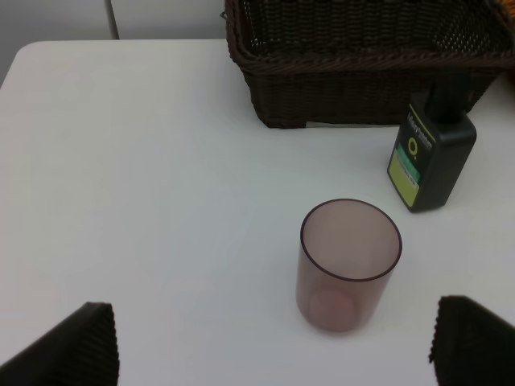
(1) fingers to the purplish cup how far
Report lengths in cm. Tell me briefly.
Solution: Estimated at 28.2 centimeters.
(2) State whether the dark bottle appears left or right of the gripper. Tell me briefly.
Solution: Right.
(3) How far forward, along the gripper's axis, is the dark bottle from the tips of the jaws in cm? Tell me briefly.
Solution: Looks like 28.1 centimeters.
